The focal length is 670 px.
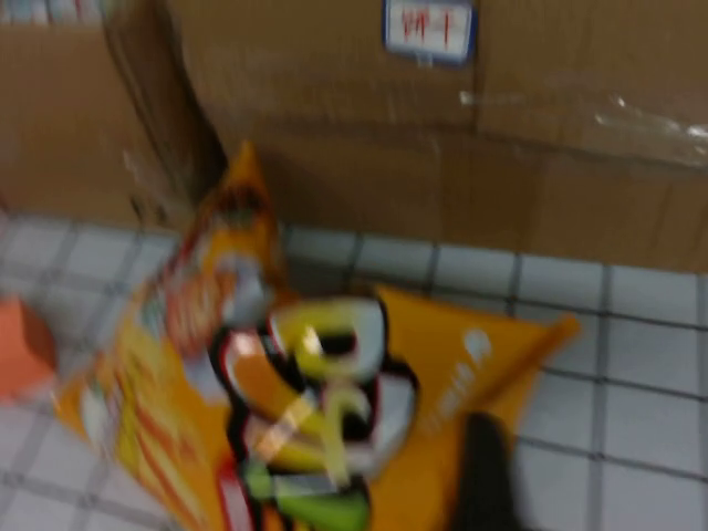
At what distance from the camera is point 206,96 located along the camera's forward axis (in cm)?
33.9

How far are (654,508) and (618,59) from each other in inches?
7.60

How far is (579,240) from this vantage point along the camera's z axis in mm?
362

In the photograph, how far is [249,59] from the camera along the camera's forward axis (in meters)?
0.311

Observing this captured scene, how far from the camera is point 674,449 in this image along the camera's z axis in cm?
31.4

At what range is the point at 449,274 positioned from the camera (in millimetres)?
388

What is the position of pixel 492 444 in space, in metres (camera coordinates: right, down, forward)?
(0.021, 0.024, 0.099)

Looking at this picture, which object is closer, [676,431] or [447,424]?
[447,424]

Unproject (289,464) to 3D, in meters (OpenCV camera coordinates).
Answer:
(-0.023, 0.065, 0.239)

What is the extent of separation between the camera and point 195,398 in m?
0.273

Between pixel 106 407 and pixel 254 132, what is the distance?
155mm

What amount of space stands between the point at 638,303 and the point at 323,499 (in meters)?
0.214

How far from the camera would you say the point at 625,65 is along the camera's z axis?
0.258m

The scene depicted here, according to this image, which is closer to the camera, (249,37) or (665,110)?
(665,110)

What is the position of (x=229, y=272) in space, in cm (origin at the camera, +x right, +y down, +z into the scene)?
(-5.1, -0.3, 27.6)

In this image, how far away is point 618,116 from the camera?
0.276 meters

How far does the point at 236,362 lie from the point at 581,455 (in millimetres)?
174

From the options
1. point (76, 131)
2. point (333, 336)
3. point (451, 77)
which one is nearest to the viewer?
point (333, 336)

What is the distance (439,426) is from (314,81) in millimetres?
166

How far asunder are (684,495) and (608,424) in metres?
0.043

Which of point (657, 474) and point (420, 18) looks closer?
point (420, 18)

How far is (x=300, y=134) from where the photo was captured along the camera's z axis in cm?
34.4

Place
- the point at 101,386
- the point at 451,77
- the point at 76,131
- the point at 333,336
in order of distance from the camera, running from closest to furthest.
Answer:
the point at 333,336 < the point at 451,77 < the point at 101,386 < the point at 76,131
